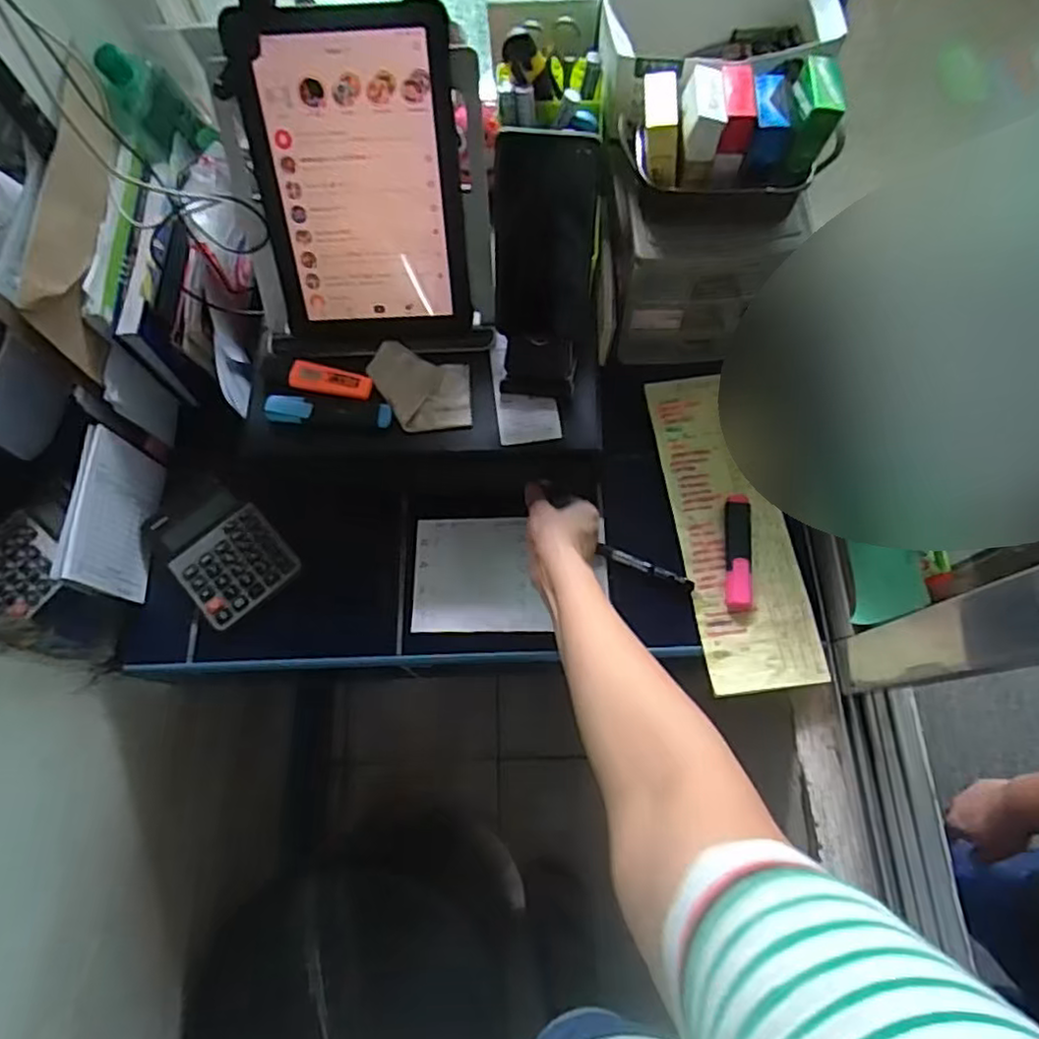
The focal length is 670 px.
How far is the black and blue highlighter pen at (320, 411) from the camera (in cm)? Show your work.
Opposite edges: (263, 407), (393, 417)
Real size parallel to the image plane ≈ 12.0 cm
Size in pixels = √((393 − 263)² + (417 − 407)²) = 130 px
Depth = focal length × real size / size in pixels = 670 × 12.0 / 130 = 61.8 cm
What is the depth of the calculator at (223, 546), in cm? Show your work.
Opposite edges: (176, 489), (265, 601)
Real size parallel to the image plane ≈ 14.4 cm
Size in pixels = √((265 − 176)² + (601 − 489)²) = 143 px
Depth = focal length × real size / size in pixels = 670 × 14.4 / 143 = 67.5 cm
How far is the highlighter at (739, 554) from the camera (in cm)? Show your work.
Opposite edges: (736, 495), (739, 614)
Real size parallel to the image plane ≈ 11.8 cm
Size in pixels = √((739 − 736)² + (614 − 495)²) = 119 px
Depth = focal length × real size / size in pixels = 670 × 11.8 / 119 = 66.4 cm
